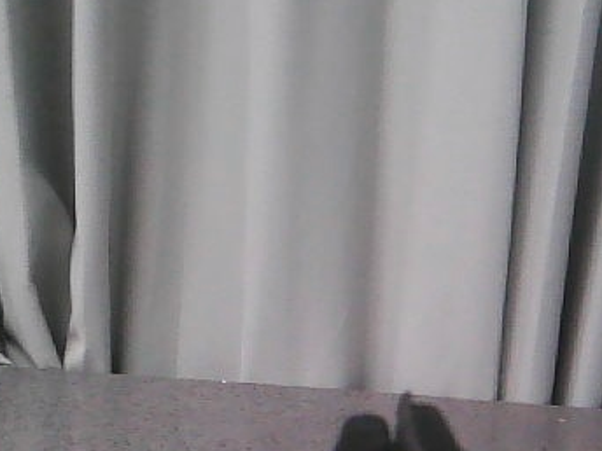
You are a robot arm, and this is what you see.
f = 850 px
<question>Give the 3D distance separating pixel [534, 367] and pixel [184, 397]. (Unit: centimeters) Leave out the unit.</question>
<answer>30.9</answer>
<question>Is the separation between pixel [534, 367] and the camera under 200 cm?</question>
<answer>Yes</answer>
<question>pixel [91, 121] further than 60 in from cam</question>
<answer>No</answer>
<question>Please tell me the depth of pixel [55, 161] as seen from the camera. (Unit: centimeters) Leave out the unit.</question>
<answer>74.3</answer>
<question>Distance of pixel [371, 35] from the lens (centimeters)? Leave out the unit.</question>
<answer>71.5</answer>
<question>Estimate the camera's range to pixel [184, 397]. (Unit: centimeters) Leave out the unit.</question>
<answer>74.2</answer>
